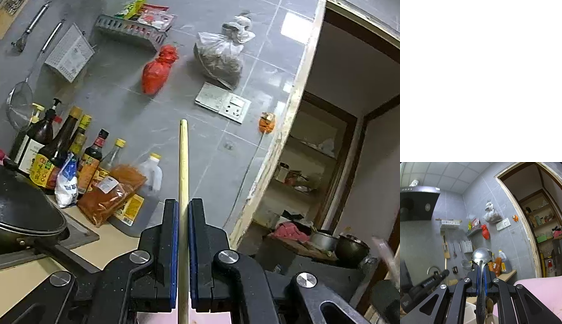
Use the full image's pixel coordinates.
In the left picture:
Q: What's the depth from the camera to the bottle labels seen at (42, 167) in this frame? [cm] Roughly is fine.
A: Approximately 60cm.
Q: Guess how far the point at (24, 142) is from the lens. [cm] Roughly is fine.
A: Around 62cm.
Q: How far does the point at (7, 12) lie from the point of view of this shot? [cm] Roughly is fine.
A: That's 42cm.
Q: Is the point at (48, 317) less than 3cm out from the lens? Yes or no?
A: no
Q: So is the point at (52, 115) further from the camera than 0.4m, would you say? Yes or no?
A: yes
